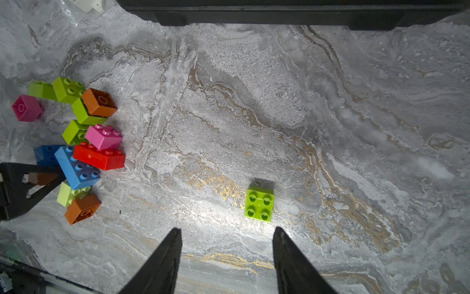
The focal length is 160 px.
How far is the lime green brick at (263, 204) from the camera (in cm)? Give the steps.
Actual size ~ 3.2 cm
Endpoints: (246, 201), (273, 206)
Apparent size = sqrt((273 - 246)**2 + (206 - 201)**2) = 27 px
Distance = focal length * actual size / apparent size = 160 * 3.2 / 27 = 19.0 cm
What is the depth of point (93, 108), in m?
0.23
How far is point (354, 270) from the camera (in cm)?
18.7
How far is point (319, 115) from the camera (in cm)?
19.5
